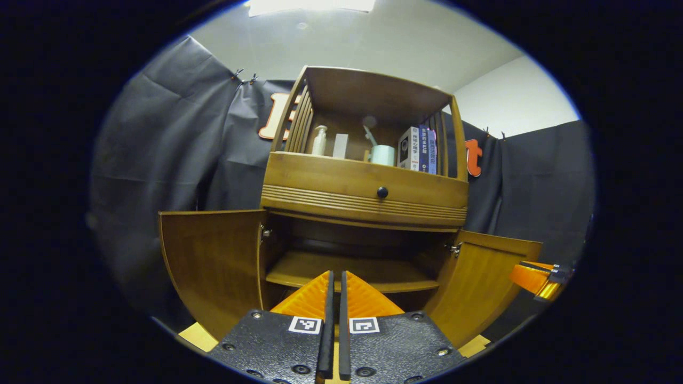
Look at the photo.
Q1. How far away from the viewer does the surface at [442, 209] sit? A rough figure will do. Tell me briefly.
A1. About 36 cm from the camera.

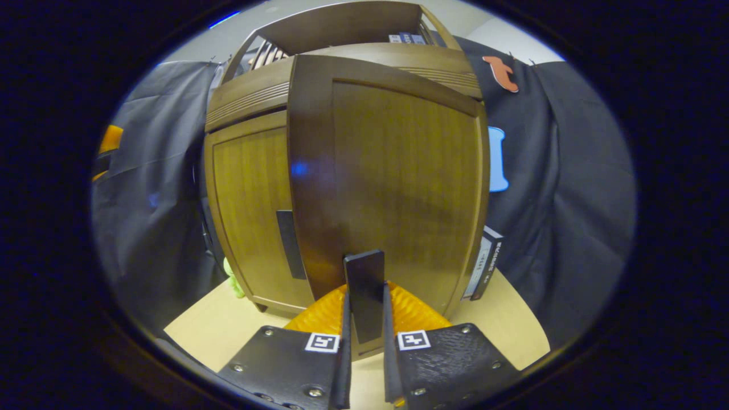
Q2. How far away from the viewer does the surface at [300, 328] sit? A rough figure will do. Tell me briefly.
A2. About 8 cm from the camera.

